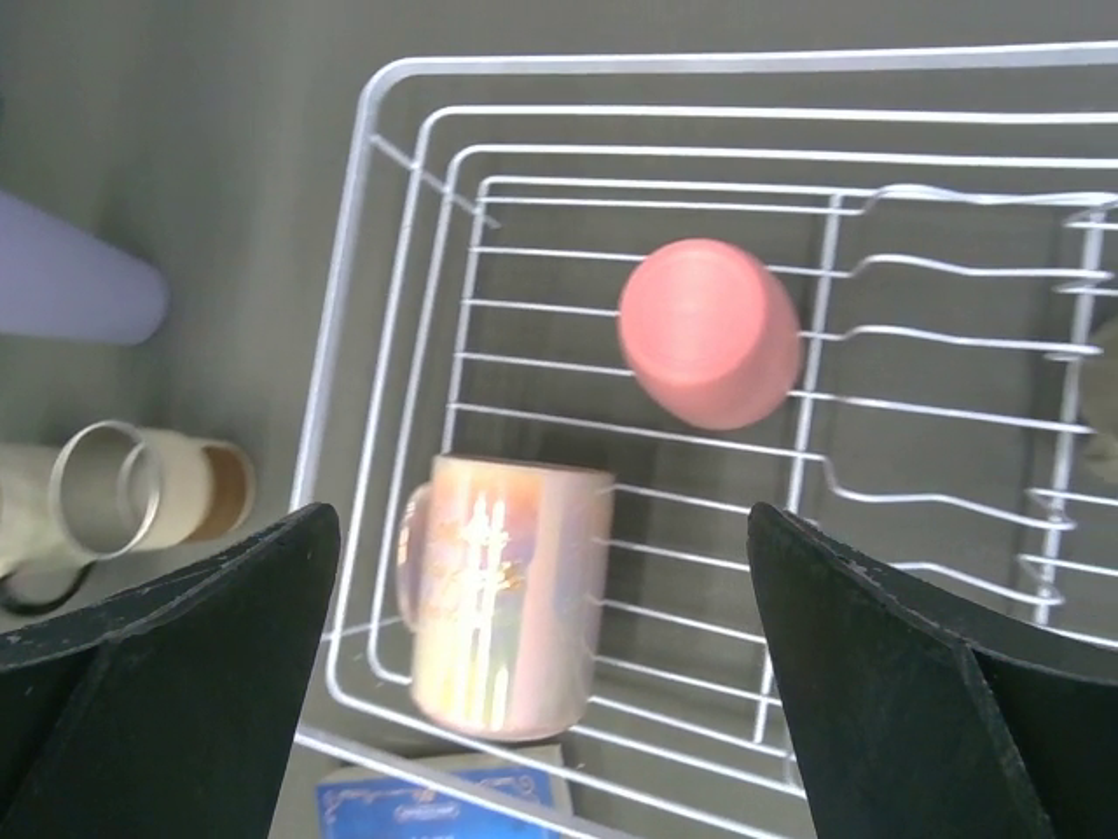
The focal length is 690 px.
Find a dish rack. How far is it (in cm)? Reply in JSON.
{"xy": [933, 235], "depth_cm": 34.1}
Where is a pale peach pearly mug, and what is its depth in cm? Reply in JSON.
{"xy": [502, 554], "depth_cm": 28.5}
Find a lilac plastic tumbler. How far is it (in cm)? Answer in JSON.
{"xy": [72, 287], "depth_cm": 41.1}
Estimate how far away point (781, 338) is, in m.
0.267
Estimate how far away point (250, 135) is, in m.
0.477
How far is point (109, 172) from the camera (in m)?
0.516
